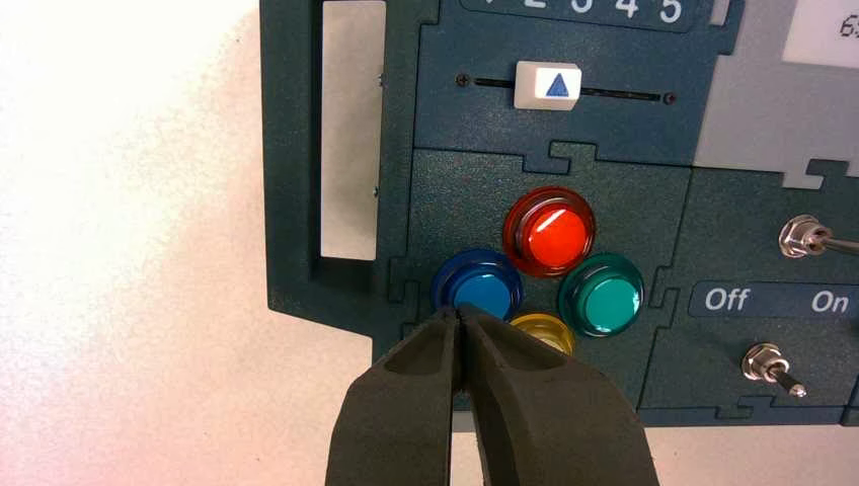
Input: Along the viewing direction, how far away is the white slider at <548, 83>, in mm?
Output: It's roughly 128 mm from the lens.
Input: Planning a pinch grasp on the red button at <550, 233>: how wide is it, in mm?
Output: Something like 32 mm.
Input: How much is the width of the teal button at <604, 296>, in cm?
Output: Probably around 3.1 cm.
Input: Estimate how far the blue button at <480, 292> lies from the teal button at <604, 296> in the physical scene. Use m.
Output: Roughly 0.046 m.
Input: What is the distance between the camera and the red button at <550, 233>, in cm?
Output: It's roughly 14.8 cm from the lens.
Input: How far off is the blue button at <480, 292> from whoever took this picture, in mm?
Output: Roughly 149 mm from the viewpoint.
